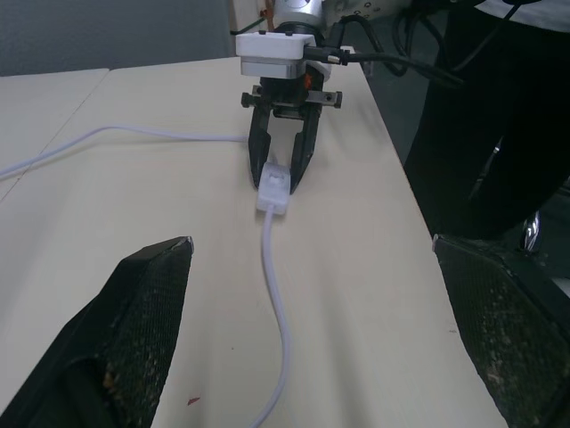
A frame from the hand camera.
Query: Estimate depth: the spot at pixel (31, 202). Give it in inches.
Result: 13.2 in
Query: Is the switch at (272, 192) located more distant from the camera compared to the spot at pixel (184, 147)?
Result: no
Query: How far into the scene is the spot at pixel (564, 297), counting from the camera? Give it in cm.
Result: 6.3 cm
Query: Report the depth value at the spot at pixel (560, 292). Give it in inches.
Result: 2.5 in
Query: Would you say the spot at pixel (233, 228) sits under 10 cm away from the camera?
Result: no
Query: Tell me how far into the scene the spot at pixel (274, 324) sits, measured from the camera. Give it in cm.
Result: 22.3 cm
